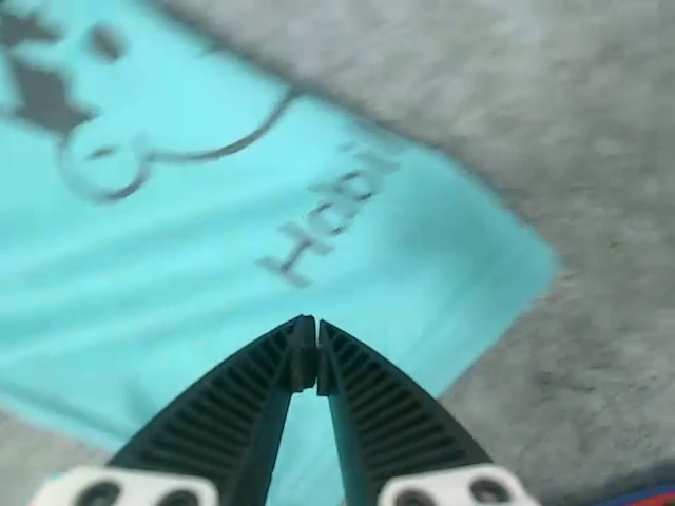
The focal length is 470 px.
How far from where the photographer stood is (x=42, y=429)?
18.8 centimetres

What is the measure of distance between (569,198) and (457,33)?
66 millimetres

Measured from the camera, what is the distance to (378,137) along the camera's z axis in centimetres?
15.1

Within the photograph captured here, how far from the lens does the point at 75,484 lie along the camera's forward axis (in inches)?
2.74

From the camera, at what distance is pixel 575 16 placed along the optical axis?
0.141 meters

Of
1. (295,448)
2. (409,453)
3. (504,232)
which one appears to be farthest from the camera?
(295,448)

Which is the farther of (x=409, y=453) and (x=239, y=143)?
(x=239, y=143)

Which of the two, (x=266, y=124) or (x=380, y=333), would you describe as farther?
(x=380, y=333)

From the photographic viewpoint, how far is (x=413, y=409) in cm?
9.6

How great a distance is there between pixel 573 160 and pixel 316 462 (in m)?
0.151

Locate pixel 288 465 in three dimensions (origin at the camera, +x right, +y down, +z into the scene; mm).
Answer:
(-25, 88, 198)

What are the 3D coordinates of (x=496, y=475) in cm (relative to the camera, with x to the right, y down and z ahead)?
(2.3, 3.5, 7.5)

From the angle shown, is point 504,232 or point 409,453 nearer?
point 409,453

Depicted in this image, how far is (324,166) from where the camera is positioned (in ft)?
0.504

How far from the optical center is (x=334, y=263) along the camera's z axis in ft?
0.544

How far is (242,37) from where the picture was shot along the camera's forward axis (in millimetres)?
140

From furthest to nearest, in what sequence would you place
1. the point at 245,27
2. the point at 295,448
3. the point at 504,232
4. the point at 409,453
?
the point at 295,448 > the point at 504,232 > the point at 245,27 > the point at 409,453

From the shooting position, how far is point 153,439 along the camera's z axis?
0.276 feet

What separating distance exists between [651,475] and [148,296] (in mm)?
223

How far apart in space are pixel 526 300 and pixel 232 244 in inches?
4.23

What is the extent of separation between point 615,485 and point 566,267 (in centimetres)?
11.1

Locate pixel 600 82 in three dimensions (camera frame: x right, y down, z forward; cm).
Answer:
(7.8, -5.3, 14.8)

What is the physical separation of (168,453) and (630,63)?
164 millimetres
